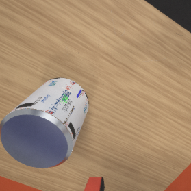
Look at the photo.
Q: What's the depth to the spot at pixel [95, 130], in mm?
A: 313 millimeters.
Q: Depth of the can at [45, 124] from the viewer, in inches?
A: 7.5 inches.
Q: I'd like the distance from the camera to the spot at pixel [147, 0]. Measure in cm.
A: 93.2 centimeters.
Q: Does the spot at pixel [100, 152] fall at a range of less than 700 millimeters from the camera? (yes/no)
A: Yes.
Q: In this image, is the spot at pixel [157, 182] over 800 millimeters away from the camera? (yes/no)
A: No.
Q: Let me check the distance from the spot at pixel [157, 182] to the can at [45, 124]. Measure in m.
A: 0.264 meters.
